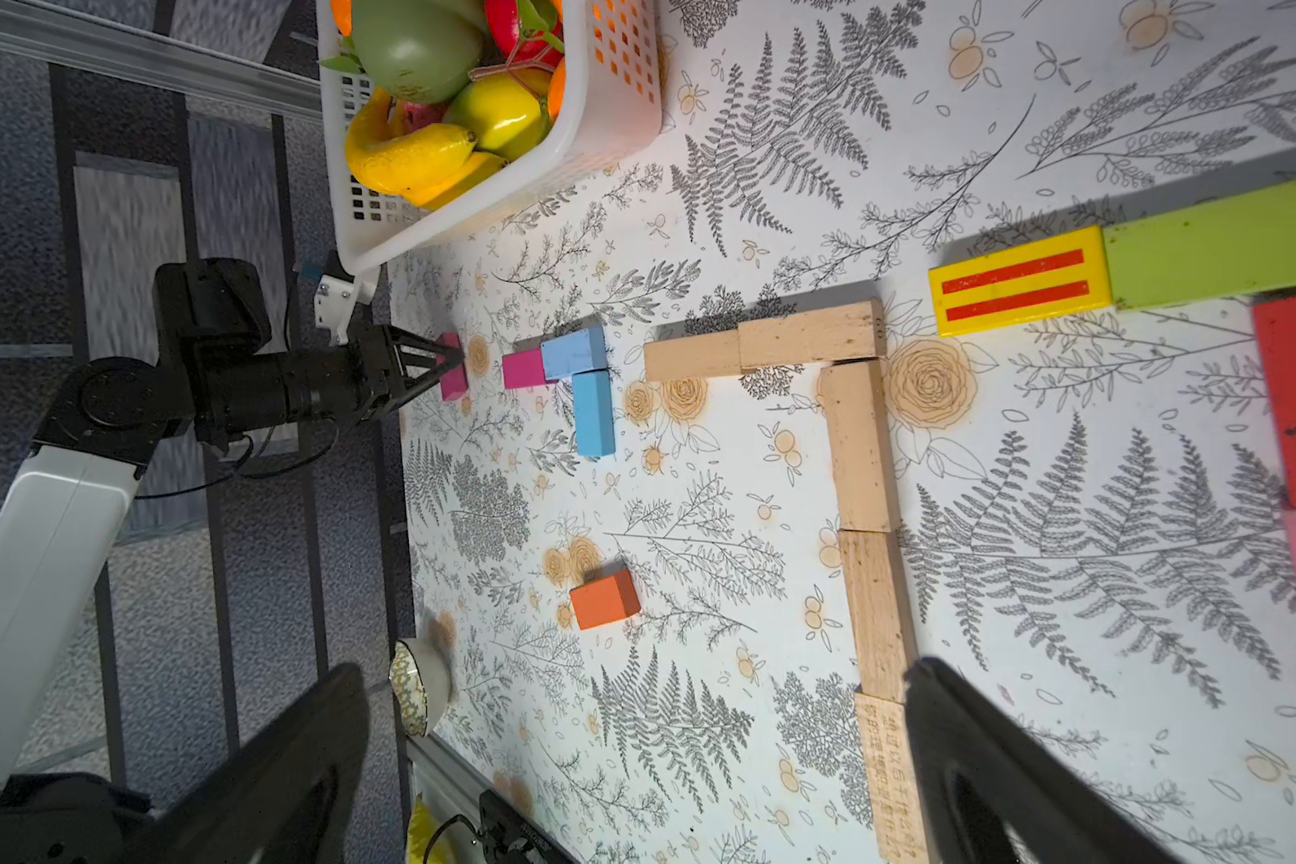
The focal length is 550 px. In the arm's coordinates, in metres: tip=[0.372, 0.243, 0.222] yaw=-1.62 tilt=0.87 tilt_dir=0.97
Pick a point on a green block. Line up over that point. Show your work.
Green block: pixel (1185, 269)
Going straight down, the gripper lands at: (974, 487)
Offset right in the image ≈ 0.063 m
Offset up in the image ≈ 0.082 m
Image right, in the arm's axes = (cos(yaw), sin(yaw)) = (cos(-1.62), sin(-1.62)) = (-0.049, -0.999)
Image up, in the arm's axes = (-sin(yaw), cos(yaw)) = (0.999, -0.049)
Move = offset right × image right + offset up × image up = 0.063 × (-0.049, -0.999) + 0.082 × (0.999, -0.049) = (0.079, -0.067) m
Goal = tip + move = (0.372, 0.243) + (0.079, -0.067) = (0.451, 0.176) m
Distance to move = √(0.079² + (-0.067)²) = 0.104 m
Lined up before moving (within 0.02 m)? 0.104 ≥ 0.02, so no
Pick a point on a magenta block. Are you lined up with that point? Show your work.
Magenta block: pixel (523, 364)
Going straight down, the gripper lands at: (974, 487)
Offset right in the image ≈ -0.326 m
Offset up in the image ≈ 0.043 m
Image right, in the arm's axes = (cos(yaw), sin(yaw)) = (cos(-1.62), sin(-1.62)) = (-0.049, -0.999)
Image up, in the arm's axes = (-sin(yaw), cos(yaw)) = (0.999, -0.049)
Move = offset right × image right + offset up × image up = -0.326 × (-0.049, -0.999) + 0.043 × (0.999, -0.049) = (0.059, 0.324) m
Goal = tip + move = (0.372, 0.243) + (0.059, 0.324) = (0.431, 0.567) m
Distance to move = √(0.059² + 0.324²) = 0.329 m
Lined up (within 0.02 m)? 0.329 ≥ 0.02, so no
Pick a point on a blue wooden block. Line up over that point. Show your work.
Blue wooden block: pixel (593, 388)
Going straight down, the gripper lands at: (974, 487)
Offset right in the image ≈ -0.240 m
Offset up in the image ≈ 0.028 m
Image right, in the arm's axes = (cos(yaw), sin(yaw)) = (cos(-1.62), sin(-1.62)) = (-0.049, -0.999)
Image up, in the arm's axes = (-sin(yaw), cos(yaw)) = (0.999, -0.049)
Move = offset right × image right + offset up × image up = -0.240 × (-0.049, -0.999) + 0.028 × (0.999, -0.049) = (0.040, 0.238) m
Goal = tip + move = (0.372, 0.243) + (0.040, 0.238) = (0.412, 0.481) m
Distance to move = √(0.040² + 0.238²) = 0.241 m
Lined up before moving (within 0.02 m)? 0.241 ≥ 0.02, so no
